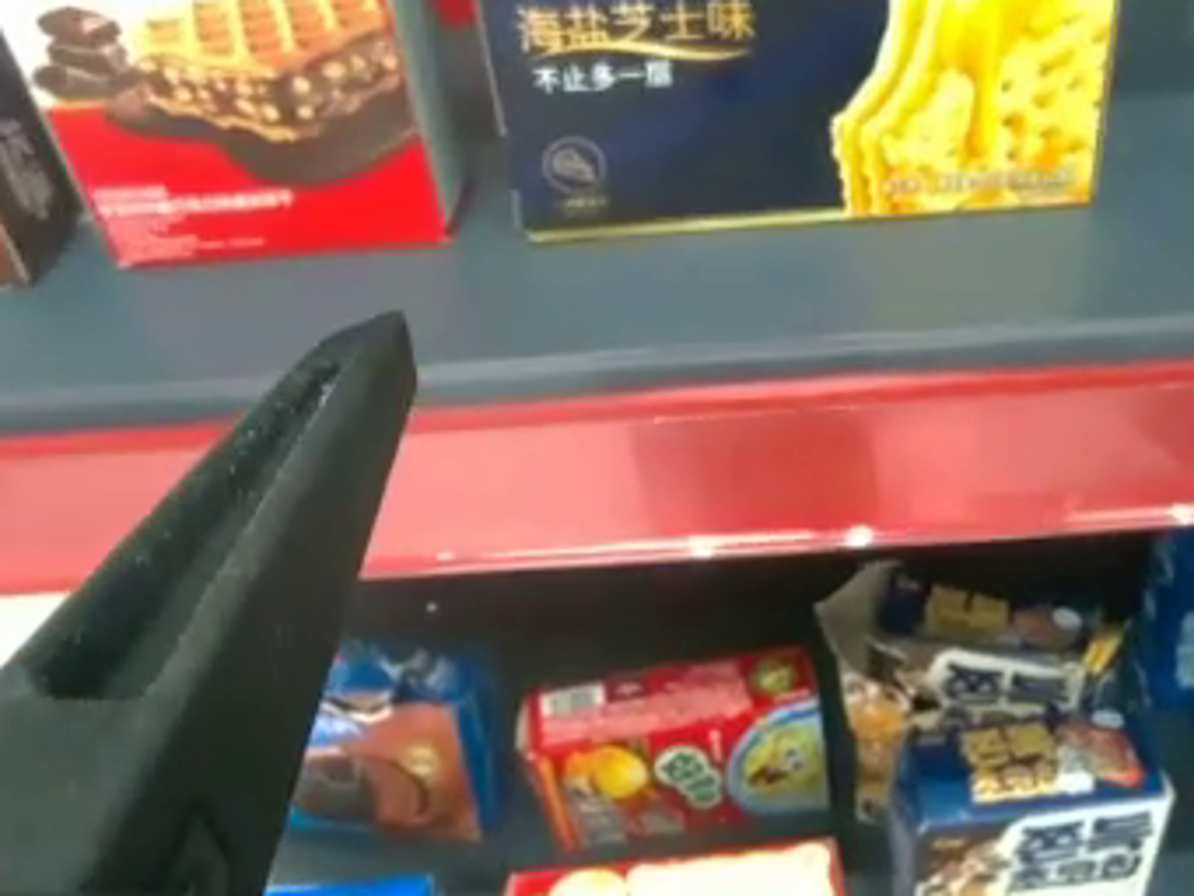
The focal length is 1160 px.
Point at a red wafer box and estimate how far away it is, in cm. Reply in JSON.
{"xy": [670, 750], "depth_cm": 59.1}
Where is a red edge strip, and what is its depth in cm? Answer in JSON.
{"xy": [880, 456], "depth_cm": 27.2}
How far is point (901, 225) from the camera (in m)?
0.320
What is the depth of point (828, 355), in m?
0.276
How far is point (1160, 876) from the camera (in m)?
0.595
